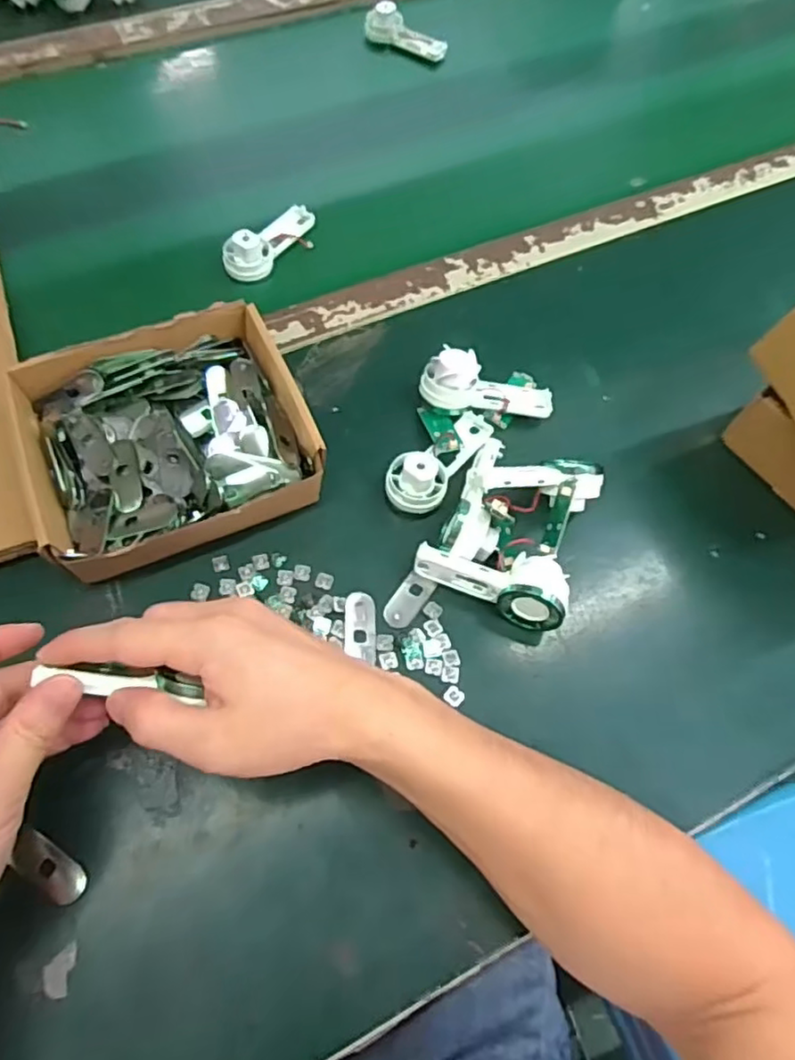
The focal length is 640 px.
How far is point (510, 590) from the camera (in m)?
0.38
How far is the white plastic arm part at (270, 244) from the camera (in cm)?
52.9
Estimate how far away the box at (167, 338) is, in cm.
41.6
